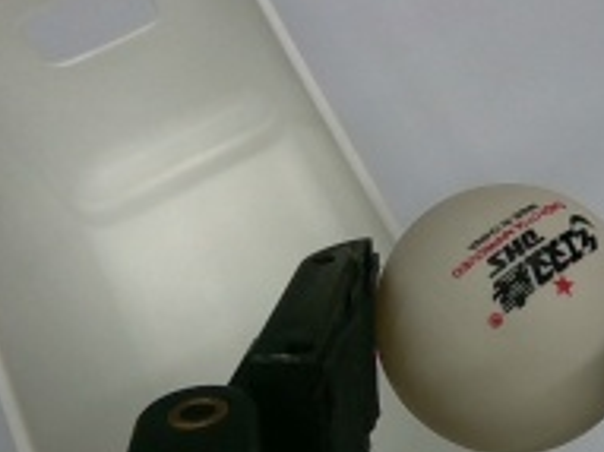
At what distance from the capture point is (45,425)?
0.559 feet

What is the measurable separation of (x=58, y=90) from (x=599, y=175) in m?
0.20

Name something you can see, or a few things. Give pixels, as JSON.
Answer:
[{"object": "ball", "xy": [510, 317]}]

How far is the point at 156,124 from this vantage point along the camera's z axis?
28.5 cm

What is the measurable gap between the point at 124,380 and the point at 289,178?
3.73 inches

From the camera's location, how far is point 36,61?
0.25 m

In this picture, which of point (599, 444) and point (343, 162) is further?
point (599, 444)

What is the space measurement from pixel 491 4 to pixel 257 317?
0.17m

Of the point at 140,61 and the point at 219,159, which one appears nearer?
the point at 140,61

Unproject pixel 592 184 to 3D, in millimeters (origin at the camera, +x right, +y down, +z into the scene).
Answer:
(111, -16, 249)

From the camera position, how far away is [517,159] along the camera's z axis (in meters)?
0.26

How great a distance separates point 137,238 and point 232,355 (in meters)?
0.06

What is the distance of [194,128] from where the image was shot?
11.34 inches

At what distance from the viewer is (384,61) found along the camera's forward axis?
0.29m

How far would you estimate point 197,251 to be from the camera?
272 mm

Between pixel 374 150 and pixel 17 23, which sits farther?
pixel 374 150

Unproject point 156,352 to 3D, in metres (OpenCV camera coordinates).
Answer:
(-0.050, 0.046, 0.259)

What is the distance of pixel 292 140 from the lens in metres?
0.28
